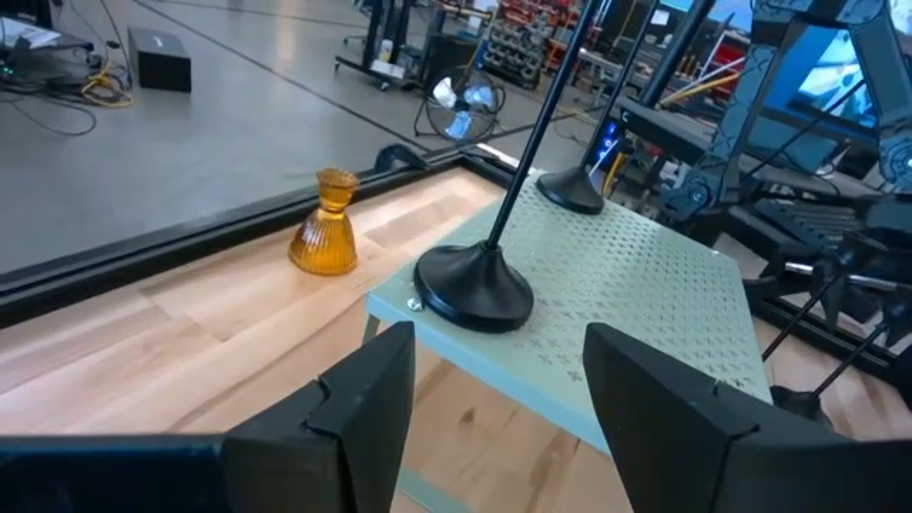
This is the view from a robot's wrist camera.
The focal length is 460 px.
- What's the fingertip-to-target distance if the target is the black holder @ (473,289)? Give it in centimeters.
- Approx. 14.6 centimeters.
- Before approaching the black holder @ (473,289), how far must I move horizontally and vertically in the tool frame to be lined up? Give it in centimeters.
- Left by 0.3 centimeters; down by 4.7 centimeters.
